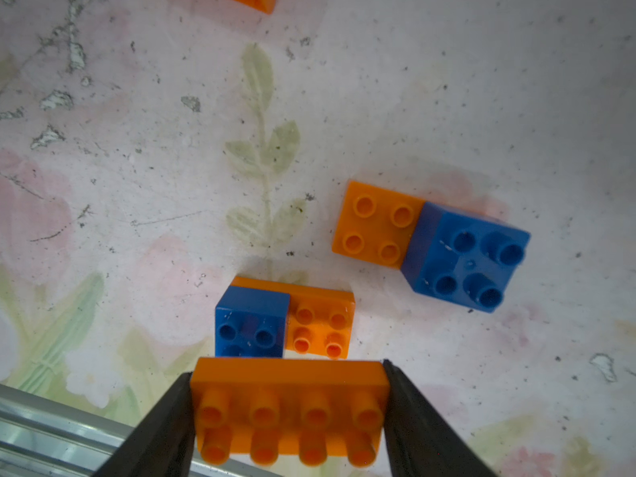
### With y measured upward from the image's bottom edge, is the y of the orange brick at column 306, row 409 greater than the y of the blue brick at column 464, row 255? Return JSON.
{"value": "no"}

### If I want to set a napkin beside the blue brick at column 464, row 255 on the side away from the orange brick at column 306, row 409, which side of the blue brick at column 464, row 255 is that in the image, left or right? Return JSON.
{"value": "right"}

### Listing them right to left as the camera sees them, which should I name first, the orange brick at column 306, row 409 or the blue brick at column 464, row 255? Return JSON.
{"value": "the blue brick"}

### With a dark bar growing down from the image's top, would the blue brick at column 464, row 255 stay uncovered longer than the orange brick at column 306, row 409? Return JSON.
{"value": "no"}

